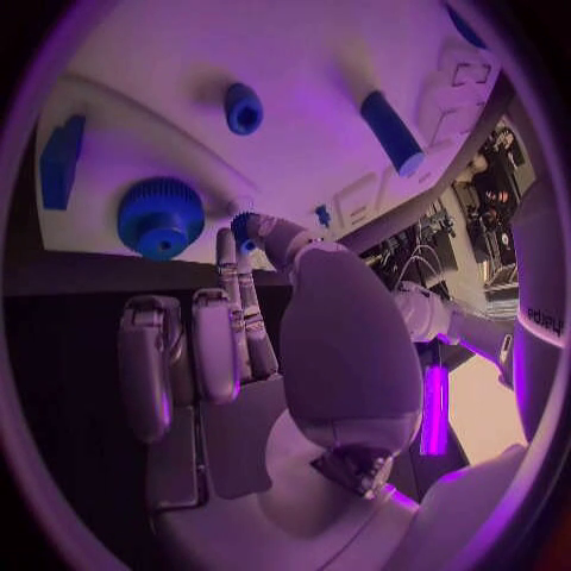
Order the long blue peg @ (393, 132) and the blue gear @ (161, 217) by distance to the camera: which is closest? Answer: The long blue peg.
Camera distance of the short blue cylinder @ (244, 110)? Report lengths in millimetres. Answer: 53mm.
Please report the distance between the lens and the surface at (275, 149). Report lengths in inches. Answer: 3.5in.
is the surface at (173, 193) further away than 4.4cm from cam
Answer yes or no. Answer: Yes.
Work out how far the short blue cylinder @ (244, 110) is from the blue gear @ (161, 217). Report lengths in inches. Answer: 2.7in.
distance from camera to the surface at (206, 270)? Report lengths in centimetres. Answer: 23.3cm.
